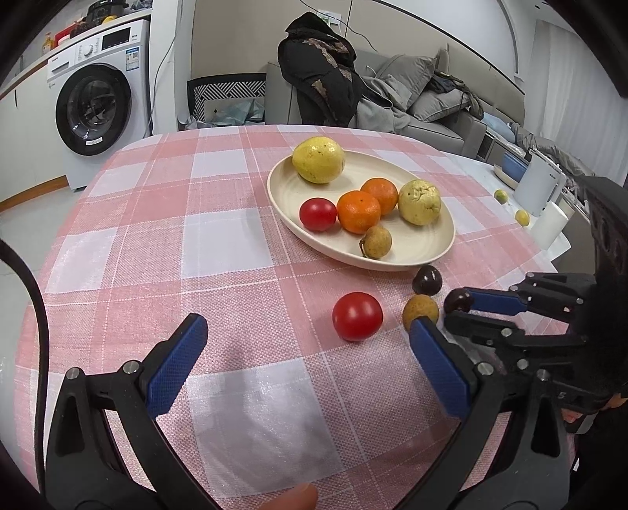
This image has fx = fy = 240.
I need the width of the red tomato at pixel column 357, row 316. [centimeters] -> 3.1 cm.
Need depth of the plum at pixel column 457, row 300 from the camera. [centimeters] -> 14.6 cm.
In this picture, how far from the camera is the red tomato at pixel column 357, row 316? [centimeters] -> 13.2 cm.
